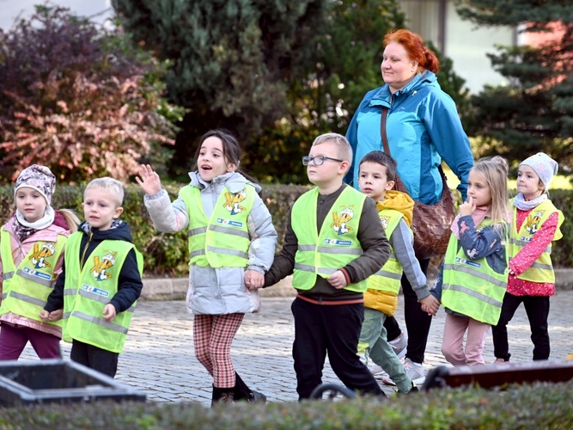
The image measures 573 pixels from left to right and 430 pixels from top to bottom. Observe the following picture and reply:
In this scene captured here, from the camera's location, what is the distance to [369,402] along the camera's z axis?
22.6ft

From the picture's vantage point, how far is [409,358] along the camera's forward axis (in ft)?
43.0

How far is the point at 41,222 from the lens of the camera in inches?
446

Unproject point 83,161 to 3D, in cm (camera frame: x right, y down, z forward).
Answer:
(-237, -63, 2416)

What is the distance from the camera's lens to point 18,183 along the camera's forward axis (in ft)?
37.5

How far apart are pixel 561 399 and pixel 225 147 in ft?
14.4

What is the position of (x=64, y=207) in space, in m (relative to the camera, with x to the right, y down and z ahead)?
(-2.18, -0.07, 20.26)

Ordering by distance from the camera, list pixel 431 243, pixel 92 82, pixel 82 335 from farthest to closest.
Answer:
1. pixel 92 82
2. pixel 431 243
3. pixel 82 335

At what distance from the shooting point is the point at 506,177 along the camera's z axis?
39.3 feet

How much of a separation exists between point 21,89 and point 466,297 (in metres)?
12.9

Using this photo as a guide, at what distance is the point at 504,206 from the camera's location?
467 inches

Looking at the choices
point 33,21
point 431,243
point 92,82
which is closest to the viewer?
point 431,243

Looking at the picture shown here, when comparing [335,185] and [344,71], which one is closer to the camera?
[335,185]

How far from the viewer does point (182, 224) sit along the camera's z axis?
438 inches

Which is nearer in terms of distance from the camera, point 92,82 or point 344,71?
point 92,82

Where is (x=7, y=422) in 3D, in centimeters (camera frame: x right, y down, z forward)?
(-87, 65, 647)

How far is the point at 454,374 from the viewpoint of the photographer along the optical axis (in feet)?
25.1

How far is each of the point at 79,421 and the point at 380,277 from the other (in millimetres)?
5666

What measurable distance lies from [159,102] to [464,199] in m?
12.8

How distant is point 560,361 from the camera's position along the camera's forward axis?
8.23m

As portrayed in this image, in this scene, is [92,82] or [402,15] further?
[402,15]

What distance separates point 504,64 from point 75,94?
10.3 m

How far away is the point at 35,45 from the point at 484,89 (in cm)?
1174
